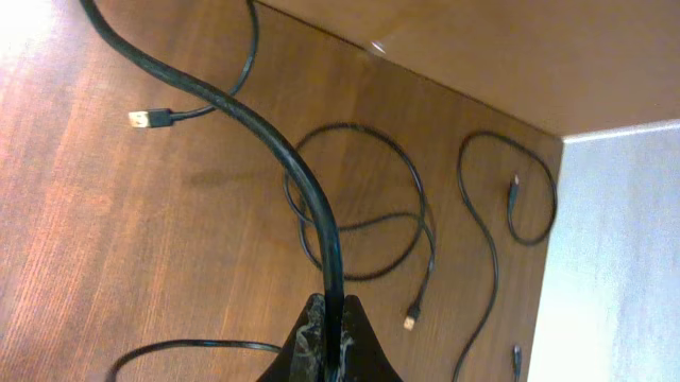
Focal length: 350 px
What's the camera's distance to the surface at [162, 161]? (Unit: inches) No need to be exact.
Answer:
14
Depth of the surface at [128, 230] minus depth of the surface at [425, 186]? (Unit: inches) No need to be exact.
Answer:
-6
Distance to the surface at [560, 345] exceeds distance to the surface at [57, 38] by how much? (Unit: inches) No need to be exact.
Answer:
9
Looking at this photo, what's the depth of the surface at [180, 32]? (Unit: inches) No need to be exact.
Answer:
14
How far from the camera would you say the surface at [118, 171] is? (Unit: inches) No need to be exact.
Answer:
13
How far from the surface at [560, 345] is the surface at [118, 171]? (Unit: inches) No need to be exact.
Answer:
27
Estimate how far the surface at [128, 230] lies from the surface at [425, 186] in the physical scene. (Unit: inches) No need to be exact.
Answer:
15
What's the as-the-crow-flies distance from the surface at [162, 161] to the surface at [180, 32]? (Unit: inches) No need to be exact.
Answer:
6
